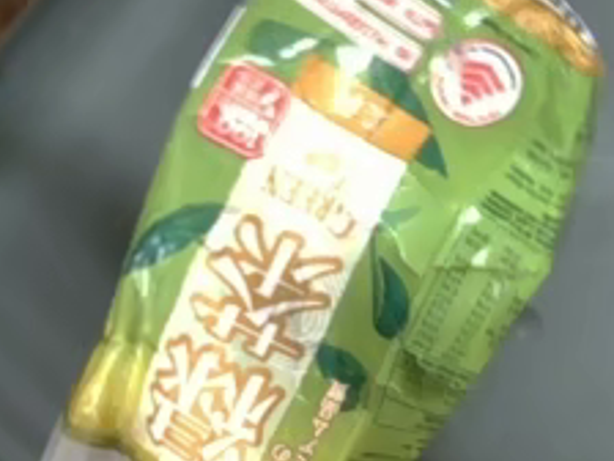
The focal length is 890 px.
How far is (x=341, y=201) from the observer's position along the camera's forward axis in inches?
5.95

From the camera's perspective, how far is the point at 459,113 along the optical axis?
14.7 cm

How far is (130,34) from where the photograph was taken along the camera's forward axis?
197 mm

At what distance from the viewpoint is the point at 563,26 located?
146 mm

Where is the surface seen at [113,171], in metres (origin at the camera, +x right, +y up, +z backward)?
(-0.042, 0.013, -0.200)

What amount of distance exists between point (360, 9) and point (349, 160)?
2.5cm

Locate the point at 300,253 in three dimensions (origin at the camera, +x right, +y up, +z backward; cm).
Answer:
(-0.1, -0.4, -15.3)

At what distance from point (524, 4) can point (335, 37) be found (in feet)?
0.103

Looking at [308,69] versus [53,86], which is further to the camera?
[53,86]

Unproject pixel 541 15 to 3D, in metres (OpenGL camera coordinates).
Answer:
(0.039, 0.035, -0.145)

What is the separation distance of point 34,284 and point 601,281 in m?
0.124

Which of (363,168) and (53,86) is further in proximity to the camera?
(53,86)

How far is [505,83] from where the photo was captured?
14.6 centimetres

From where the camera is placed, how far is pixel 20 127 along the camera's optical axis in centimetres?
20.0

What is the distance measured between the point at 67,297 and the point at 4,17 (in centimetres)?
6.1

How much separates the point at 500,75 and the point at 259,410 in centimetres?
7.0

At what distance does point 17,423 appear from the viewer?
20.8cm

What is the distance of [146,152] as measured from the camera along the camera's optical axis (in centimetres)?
19.8

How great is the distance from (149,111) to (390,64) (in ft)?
0.229

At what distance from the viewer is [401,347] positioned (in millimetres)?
156
